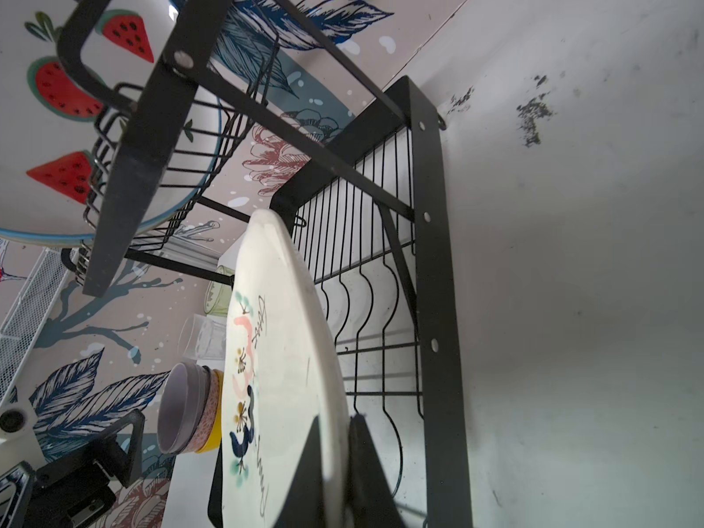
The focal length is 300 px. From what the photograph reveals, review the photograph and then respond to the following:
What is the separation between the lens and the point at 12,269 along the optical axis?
0.616 metres

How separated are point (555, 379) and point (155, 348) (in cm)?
86.8

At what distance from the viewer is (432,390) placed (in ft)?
0.621

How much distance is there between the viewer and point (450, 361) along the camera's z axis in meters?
0.212

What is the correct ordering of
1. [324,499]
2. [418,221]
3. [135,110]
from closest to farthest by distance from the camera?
1. [324,499]
2. [135,110]
3. [418,221]

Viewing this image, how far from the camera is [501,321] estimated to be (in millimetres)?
226

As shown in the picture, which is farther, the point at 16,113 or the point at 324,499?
the point at 16,113

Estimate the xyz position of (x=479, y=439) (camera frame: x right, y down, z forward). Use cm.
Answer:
(8.9, 11.5, 21.4)

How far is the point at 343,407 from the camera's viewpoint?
0.080 metres

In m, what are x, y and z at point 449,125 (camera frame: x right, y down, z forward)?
(0.107, -0.143, 0.330)

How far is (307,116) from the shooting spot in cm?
54.6

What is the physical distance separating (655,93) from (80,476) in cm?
58.4

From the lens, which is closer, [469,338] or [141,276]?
[469,338]

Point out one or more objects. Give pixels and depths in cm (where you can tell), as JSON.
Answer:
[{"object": "pink-patterned bowl", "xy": [206, 412], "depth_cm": 40.8}, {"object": "yellow bowl", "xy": [210, 445]}, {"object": "watermelon plate", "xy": [9, 115], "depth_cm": 16.6}, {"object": "lilac bowl", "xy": [181, 407]}]

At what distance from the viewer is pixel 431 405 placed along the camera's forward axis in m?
0.185

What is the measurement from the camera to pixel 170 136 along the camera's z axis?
122 millimetres

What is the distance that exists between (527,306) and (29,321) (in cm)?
86.4

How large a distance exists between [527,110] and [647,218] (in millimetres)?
133
